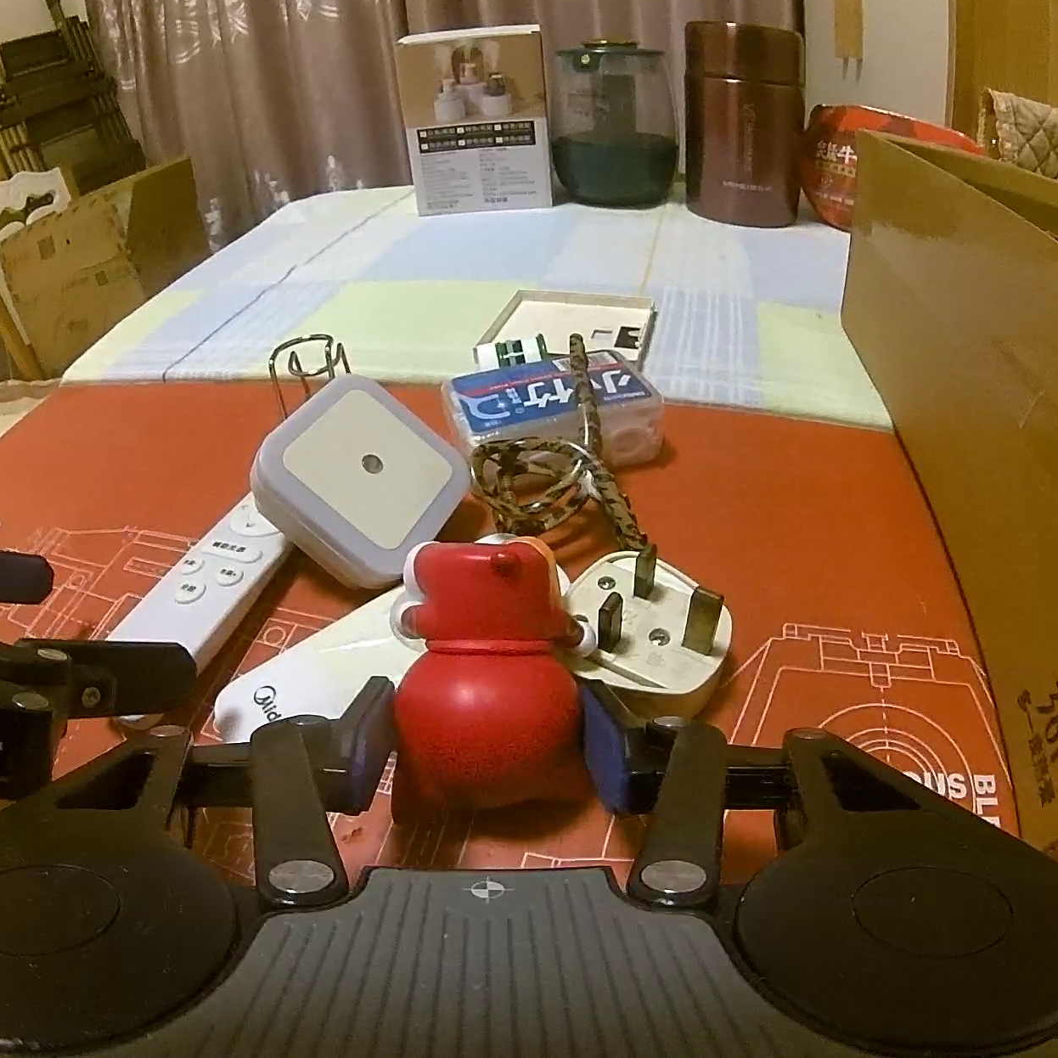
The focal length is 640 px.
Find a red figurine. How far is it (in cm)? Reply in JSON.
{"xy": [486, 711], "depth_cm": 12.1}
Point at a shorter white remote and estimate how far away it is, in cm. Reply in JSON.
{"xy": [198, 604], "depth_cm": 20.0}
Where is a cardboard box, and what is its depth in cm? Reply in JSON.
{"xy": [471, 90], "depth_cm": 46.3}
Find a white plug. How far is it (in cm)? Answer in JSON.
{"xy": [665, 630], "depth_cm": 16.8}
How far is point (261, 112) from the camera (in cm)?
129.8
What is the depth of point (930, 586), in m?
0.192
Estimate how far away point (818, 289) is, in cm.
37.8
